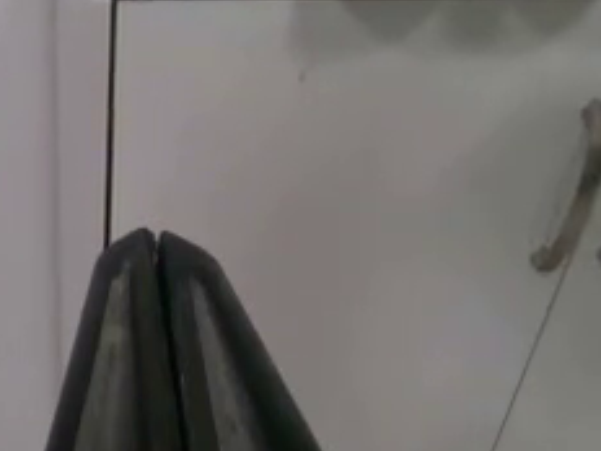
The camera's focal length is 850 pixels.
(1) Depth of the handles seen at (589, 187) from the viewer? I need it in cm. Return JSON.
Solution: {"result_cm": 17.1}
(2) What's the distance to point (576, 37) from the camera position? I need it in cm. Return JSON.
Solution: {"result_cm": 15.3}
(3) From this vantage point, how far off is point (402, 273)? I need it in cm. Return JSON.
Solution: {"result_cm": 17.1}
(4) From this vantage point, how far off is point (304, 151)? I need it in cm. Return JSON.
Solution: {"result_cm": 14.8}
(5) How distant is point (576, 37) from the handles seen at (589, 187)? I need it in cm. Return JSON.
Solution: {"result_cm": 3.1}
